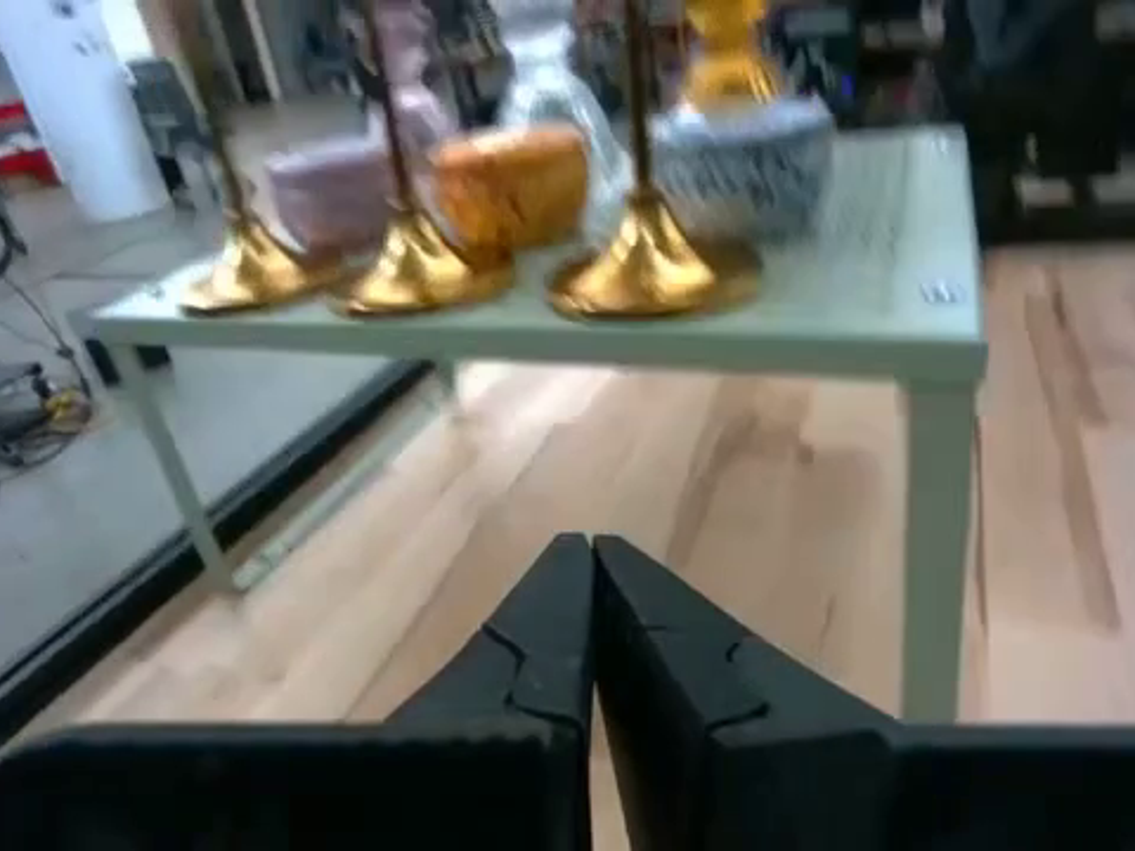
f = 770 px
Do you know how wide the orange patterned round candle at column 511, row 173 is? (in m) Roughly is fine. Best guess: 0.06 metres.
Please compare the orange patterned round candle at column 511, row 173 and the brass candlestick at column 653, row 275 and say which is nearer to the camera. I'd say the brass candlestick.
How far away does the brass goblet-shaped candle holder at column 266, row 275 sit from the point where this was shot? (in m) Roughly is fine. Roughly 0.29 metres.
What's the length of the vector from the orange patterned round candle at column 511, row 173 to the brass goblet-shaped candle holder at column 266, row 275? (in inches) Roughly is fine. Roughly 4 inches in a straight line.
